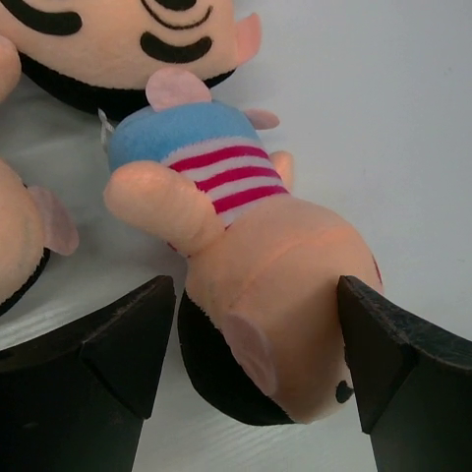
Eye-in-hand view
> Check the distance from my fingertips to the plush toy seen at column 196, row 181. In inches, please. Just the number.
1.8
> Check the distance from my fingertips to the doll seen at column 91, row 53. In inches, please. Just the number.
4.6
